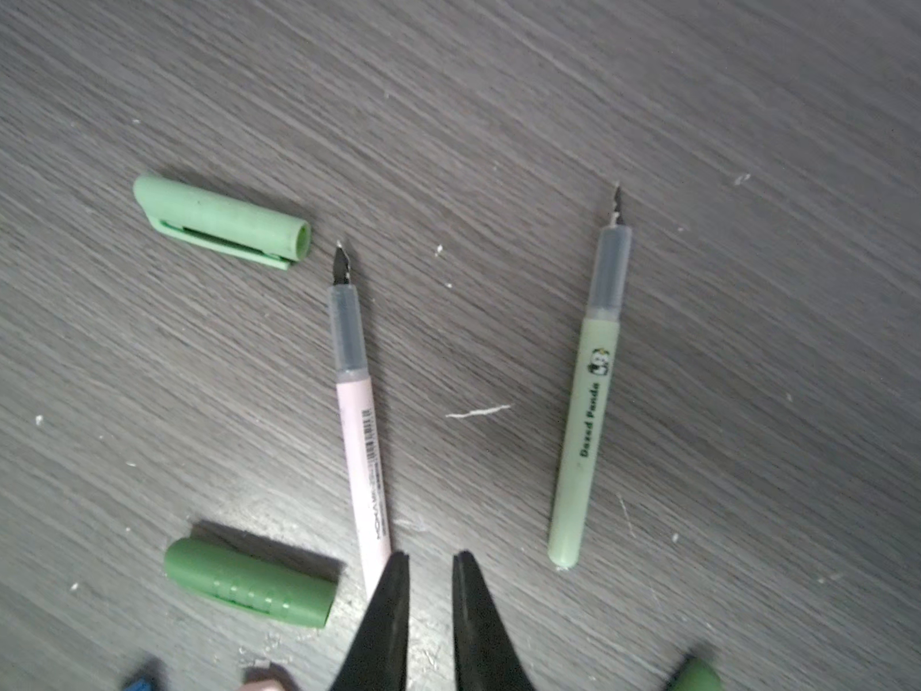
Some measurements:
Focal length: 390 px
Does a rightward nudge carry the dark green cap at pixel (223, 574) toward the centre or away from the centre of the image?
toward the centre

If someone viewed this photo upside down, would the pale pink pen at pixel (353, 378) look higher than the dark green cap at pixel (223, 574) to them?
no

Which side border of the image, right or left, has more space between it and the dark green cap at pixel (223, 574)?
right

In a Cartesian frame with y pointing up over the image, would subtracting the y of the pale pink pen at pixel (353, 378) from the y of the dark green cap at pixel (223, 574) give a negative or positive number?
negative

